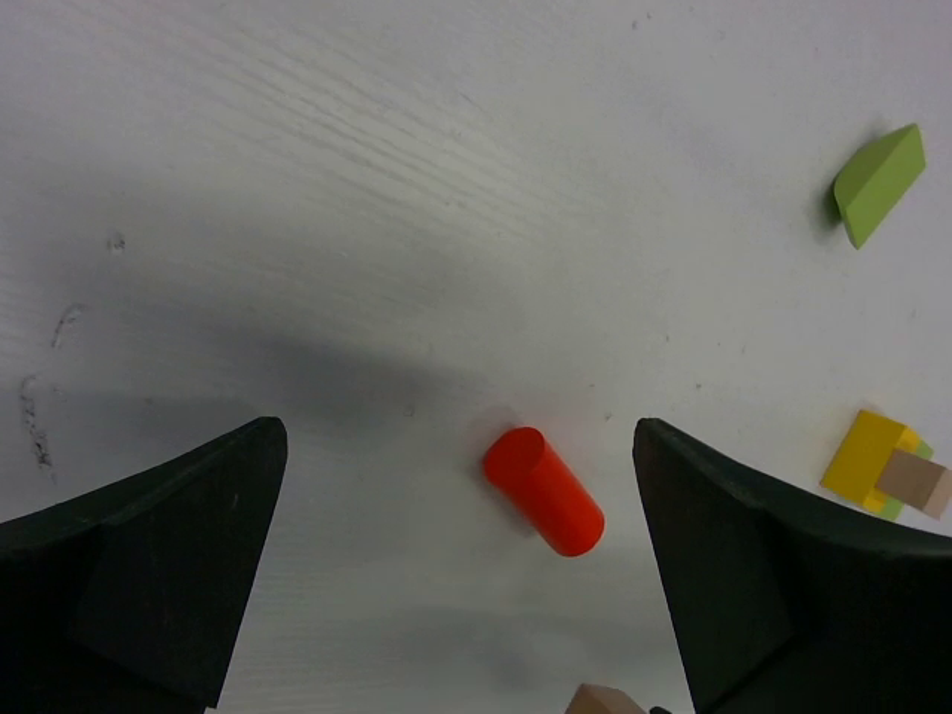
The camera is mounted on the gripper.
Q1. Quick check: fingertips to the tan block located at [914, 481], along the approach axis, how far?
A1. Something like 7.1 centimeters.

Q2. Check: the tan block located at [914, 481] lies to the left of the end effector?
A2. no

